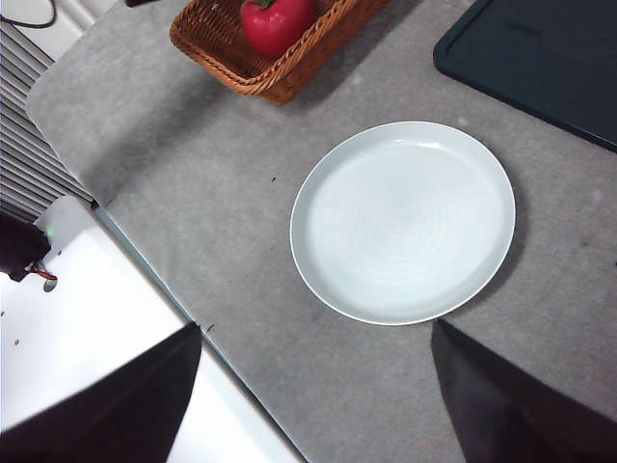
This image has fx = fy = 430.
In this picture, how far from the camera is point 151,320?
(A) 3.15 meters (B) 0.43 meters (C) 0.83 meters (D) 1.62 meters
B
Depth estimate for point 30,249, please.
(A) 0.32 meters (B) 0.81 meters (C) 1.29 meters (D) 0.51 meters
D
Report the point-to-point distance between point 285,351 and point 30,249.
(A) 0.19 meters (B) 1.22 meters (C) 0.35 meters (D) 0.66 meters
C
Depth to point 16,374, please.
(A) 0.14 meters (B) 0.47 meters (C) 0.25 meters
B
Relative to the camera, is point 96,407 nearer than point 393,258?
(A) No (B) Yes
B
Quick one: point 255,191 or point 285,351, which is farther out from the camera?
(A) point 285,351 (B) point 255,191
B
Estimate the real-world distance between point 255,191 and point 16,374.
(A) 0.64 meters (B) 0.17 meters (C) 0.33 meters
C
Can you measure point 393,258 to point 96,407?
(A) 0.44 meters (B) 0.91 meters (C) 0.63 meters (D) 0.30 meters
D
